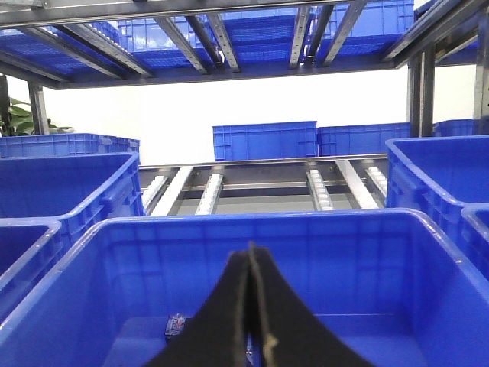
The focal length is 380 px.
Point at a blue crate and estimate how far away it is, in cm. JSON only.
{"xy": [283, 139], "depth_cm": 153.0}
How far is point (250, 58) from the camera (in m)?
2.031
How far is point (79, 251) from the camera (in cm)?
44.4
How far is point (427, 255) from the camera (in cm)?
44.3
